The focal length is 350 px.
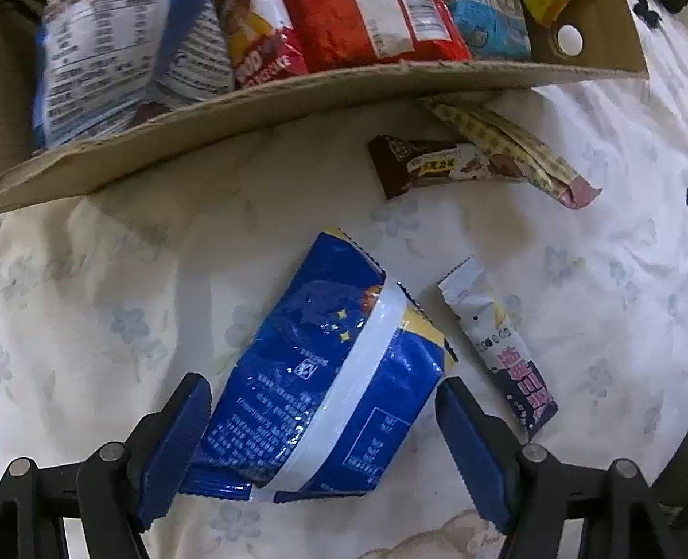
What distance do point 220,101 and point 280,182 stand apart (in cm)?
8.2

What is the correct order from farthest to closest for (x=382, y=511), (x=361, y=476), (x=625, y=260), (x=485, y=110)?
(x=625, y=260) → (x=485, y=110) → (x=382, y=511) → (x=361, y=476)

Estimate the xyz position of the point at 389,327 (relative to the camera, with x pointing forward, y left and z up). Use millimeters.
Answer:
(106, -14, -15)

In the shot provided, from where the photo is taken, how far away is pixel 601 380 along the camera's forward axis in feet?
0.52

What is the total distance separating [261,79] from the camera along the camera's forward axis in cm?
11.2

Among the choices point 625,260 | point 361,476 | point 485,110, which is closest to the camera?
point 361,476

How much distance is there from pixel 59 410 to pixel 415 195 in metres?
0.19

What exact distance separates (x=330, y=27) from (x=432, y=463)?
0.18m

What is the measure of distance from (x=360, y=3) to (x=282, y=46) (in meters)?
0.04

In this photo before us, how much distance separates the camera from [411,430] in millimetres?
139

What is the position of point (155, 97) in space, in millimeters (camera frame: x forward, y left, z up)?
(107, 69, 69)

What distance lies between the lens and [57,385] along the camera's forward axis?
0.368 ft

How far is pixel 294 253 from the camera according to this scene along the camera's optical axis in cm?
14.4

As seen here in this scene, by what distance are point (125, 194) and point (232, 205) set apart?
5.1 centimetres

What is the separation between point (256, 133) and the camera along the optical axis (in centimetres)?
14.8

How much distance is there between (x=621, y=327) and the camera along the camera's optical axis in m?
0.17

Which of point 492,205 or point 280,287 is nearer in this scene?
point 280,287

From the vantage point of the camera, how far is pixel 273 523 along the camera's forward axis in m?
0.12

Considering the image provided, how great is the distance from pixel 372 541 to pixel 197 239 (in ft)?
0.51

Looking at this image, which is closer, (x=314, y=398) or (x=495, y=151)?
(x=314, y=398)

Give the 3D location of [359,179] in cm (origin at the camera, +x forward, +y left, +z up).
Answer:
(15.4, -0.7, 4.5)

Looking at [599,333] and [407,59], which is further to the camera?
[599,333]

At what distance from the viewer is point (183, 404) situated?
0.285 ft
